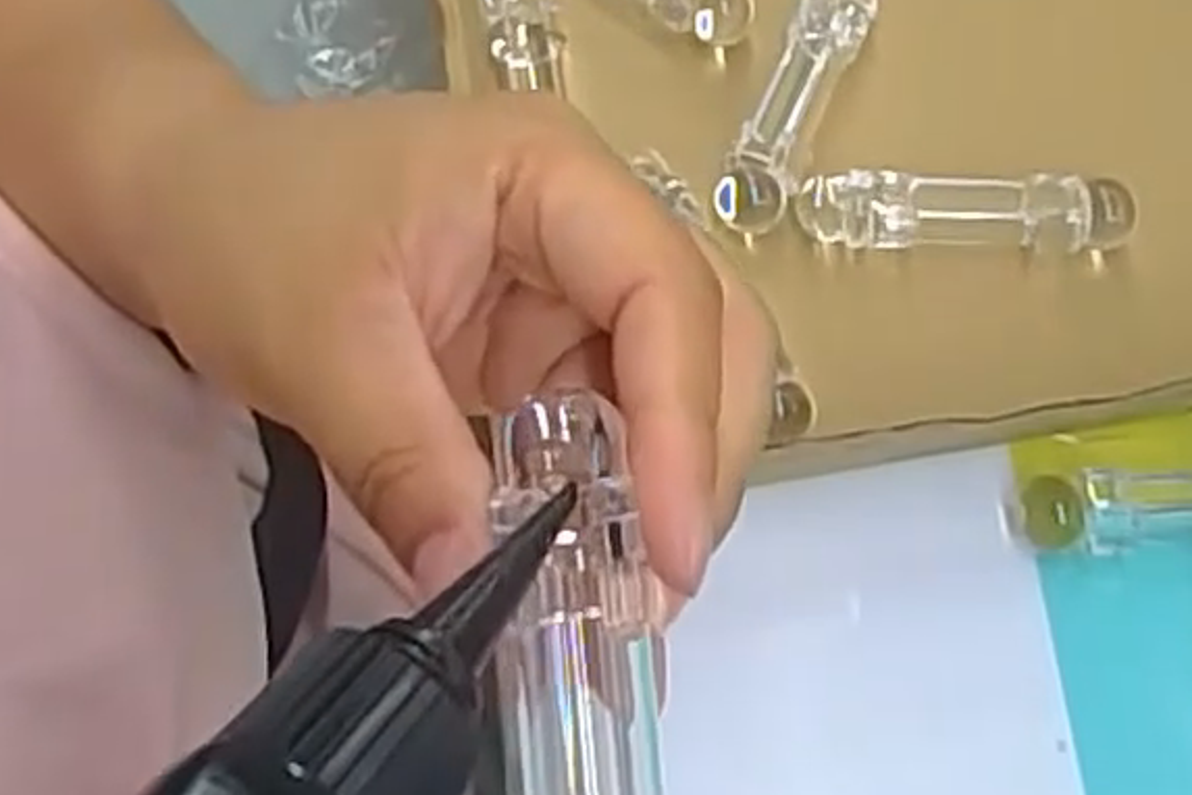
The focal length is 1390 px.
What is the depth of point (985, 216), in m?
0.399
